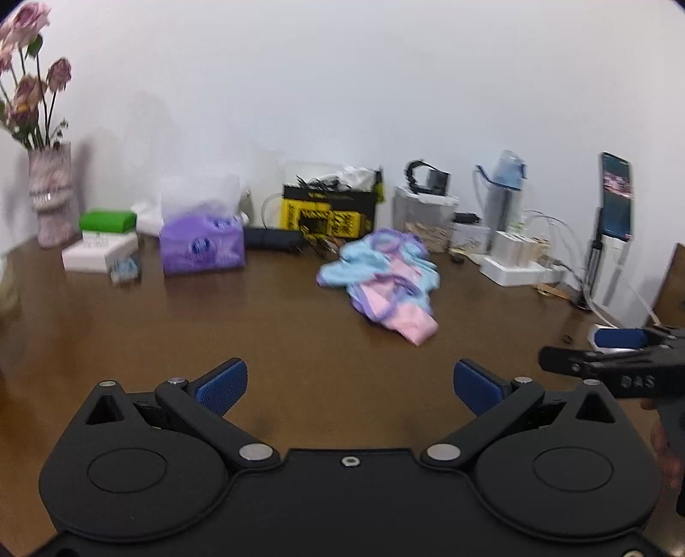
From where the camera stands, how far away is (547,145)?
2.260 feet

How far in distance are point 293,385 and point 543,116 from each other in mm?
860

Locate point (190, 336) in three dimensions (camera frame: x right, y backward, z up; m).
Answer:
(-0.181, -0.325, -0.060)

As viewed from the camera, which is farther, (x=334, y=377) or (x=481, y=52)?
(x=481, y=52)

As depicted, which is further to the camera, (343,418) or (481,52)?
(481,52)

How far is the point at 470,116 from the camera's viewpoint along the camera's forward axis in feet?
2.134

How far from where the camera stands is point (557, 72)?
60.0cm

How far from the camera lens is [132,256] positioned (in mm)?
502

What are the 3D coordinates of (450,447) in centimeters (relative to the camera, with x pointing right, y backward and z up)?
(2.1, -6.0, -3.5)

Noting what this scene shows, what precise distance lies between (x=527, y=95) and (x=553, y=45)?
21.7 centimetres

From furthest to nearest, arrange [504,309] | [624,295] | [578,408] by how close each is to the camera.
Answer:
[624,295], [504,309], [578,408]

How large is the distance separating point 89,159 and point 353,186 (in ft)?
2.273

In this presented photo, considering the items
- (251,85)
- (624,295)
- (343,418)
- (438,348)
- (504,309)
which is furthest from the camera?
(624,295)

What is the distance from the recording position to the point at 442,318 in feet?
1.388

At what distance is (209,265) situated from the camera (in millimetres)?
470

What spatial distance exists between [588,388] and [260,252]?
22.14 inches

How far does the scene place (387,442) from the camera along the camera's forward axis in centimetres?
23.1

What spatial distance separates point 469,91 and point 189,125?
64.9 cm

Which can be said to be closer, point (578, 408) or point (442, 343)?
point (578, 408)

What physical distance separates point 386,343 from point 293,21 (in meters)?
0.681

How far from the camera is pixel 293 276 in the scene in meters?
0.498

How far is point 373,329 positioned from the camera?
384 mm

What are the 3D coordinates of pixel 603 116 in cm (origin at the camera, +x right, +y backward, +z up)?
(77.6, -65.3, 51.1)
